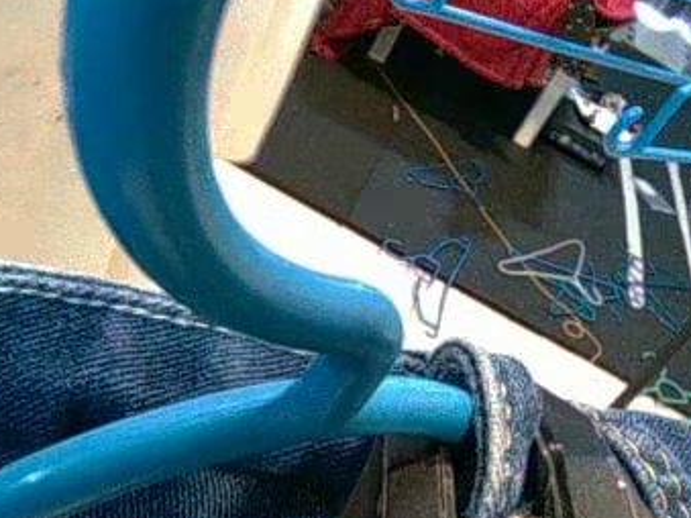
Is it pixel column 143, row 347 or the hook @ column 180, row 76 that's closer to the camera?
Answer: hook @ column 180, row 76
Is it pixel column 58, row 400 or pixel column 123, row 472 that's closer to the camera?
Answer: pixel column 123, row 472
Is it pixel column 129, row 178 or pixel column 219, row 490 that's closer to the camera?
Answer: pixel column 129, row 178
